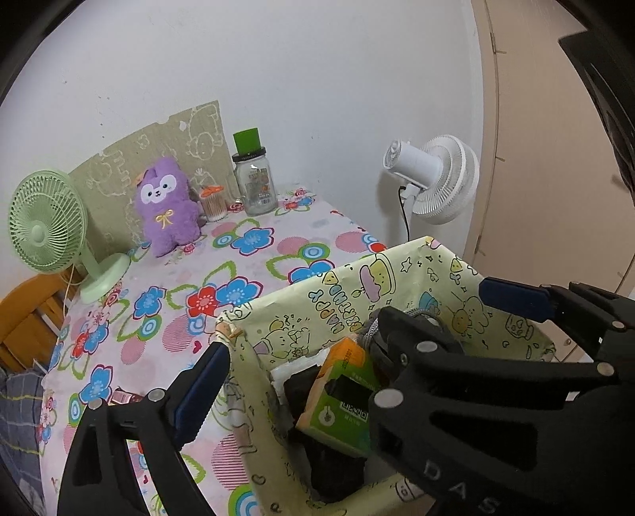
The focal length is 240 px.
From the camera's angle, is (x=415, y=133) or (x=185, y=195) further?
(x=415, y=133)

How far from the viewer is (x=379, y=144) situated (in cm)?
67.8

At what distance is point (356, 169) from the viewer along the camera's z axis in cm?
70.0

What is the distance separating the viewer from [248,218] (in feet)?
1.659

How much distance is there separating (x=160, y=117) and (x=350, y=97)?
505 mm

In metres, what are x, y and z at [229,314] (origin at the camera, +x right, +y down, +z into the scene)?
(-0.063, 0.026, 0.161)

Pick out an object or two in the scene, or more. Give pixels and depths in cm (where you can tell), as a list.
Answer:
- pale yellow cartoon-print storage box (357, 286): 19.3 cm
- floral tablecloth (246, 261): 38.1 cm
- cord (371, 331)
- purple plush (166, 206): 41.9 cm
- green desk fan (47, 226)
- small orange-lidded pot (212, 202): 49.8 cm

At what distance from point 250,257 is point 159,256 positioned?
0.775ft

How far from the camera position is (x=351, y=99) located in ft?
1.829

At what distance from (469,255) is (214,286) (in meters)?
1.291

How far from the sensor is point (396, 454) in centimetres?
4.9

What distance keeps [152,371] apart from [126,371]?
0.176ft

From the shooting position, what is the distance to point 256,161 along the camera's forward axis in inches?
17.24

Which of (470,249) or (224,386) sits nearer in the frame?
(224,386)

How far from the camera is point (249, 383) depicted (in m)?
0.144

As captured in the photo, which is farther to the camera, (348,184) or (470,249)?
(470,249)

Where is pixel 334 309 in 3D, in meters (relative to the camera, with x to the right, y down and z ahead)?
(0.012, 0.026, 0.194)

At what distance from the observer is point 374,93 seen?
56.4cm
